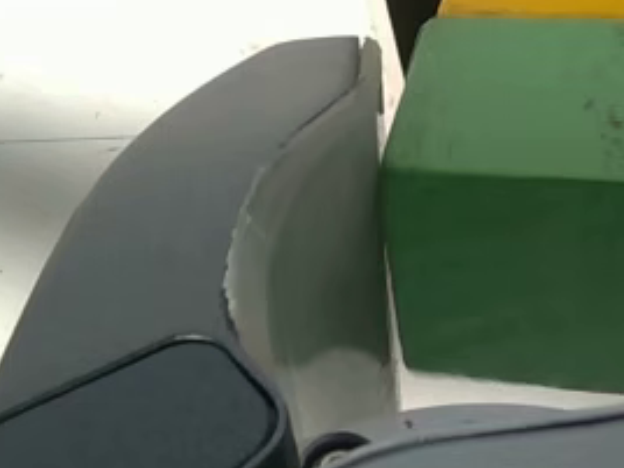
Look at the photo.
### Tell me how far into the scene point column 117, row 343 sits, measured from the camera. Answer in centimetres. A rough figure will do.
Roughly 8 centimetres from the viewpoint.

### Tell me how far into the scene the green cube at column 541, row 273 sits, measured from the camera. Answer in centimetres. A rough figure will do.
Roughly 11 centimetres from the viewpoint.

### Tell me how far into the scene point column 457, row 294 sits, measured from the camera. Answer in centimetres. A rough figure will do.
Roughly 12 centimetres from the viewpoint.

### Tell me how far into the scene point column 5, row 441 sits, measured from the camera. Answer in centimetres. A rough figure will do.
Roughly 7 centimetres from the viewpoint.

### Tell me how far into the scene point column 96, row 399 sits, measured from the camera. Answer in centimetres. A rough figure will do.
Roughly 7 centimetres from the viewpoint.

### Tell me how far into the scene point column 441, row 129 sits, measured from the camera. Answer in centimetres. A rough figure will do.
Roughly 11 centimetres from the viewpoint.

